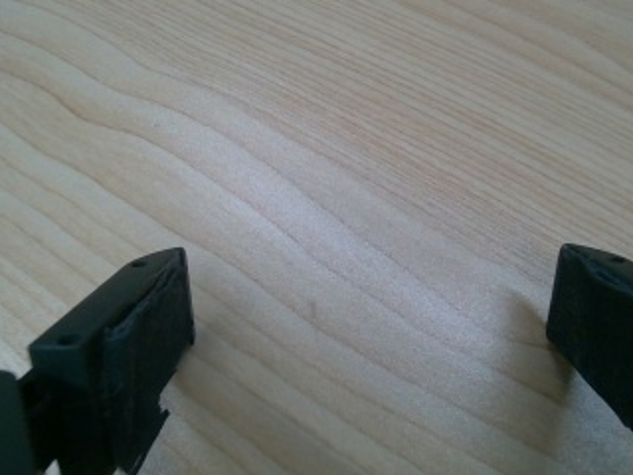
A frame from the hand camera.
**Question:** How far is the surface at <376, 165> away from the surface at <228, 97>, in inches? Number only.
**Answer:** 2.1

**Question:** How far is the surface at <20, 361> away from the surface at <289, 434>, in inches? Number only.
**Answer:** 2.5

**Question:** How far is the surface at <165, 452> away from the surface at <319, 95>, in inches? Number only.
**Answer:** 4.2

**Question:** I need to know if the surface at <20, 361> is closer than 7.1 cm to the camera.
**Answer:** No

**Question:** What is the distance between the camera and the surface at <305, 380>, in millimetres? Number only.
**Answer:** 95

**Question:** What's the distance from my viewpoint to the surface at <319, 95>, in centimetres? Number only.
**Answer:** 13.6

